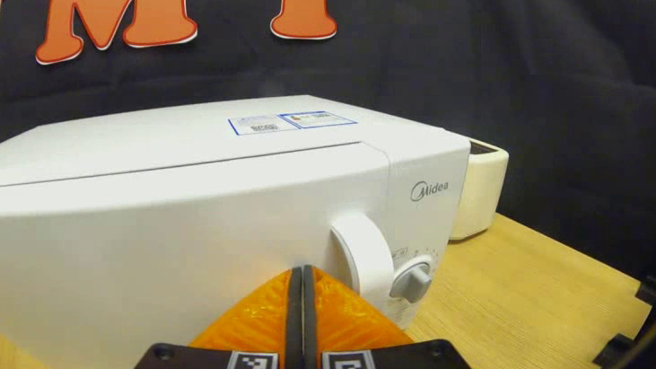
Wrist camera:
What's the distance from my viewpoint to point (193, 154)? About 12.8 centimetres.
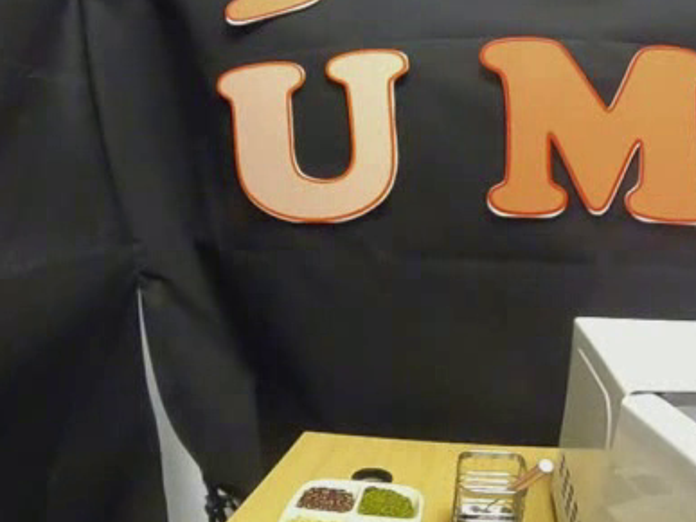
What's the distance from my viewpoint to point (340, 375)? About 95.7 centimetres.
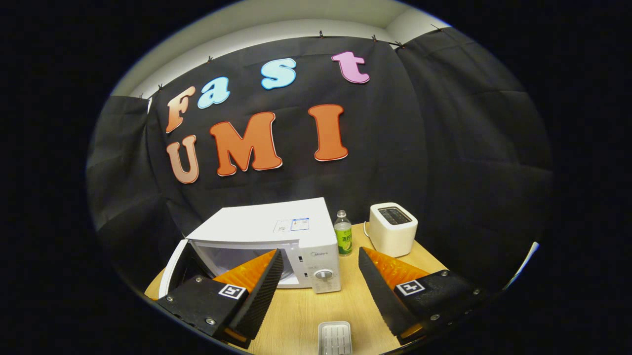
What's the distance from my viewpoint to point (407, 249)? About 43.2 centimetres.
